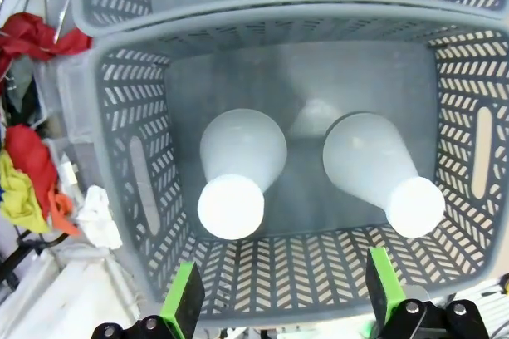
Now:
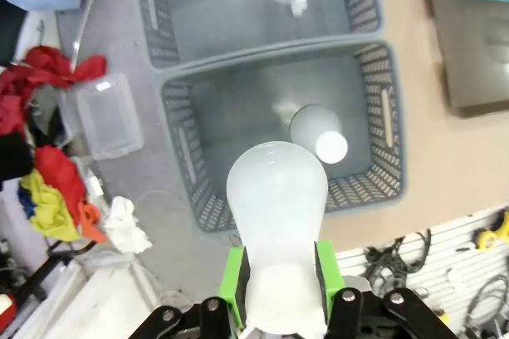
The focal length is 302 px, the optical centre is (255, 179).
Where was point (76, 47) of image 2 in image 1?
[61, 16]
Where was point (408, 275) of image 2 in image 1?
hidden
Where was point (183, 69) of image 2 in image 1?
[139, 26]
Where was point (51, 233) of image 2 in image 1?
[20, 222]
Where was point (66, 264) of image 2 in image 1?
[38, 253]
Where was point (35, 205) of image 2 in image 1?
[2, 191]
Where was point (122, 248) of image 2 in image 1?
[96, 243]
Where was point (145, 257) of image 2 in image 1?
[120, 253]
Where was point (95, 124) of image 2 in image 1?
[73, 102]
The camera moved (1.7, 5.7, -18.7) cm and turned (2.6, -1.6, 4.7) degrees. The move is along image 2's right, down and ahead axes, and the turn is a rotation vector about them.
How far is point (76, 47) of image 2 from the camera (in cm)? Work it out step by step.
Same point in image 1: (61, 16)
Lens distortion: too large to triangulate
Depth ≈ 125.0 cm
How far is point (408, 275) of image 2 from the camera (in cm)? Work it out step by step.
Same point in image 1: hidden, so can't triangulate
Depth ≈ 73.5 cm
